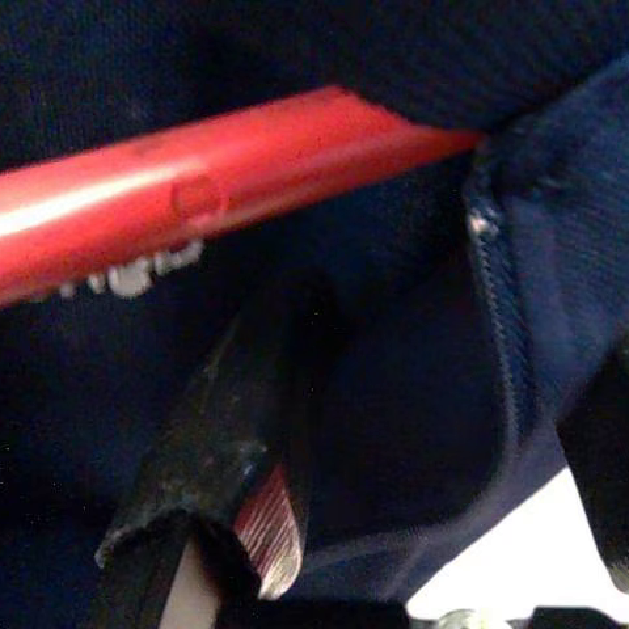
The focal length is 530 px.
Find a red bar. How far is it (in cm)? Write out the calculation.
Pixel: (34, 228)
Endpoints: (180, 127), (214, 233)
Span in the image = sqrt((214 - 180)**2 + (233 - 127)**2) = 111 px
Real span ~ 1.3 cm
Depth = focal length * real span / span in the image = 530 * 1.3 / 111 = 6.2 cm
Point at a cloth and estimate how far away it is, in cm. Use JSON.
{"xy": [625, 176], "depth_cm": 5.6}
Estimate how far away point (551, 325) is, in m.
0.062
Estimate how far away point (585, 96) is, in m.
0.054
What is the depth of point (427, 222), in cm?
8.0
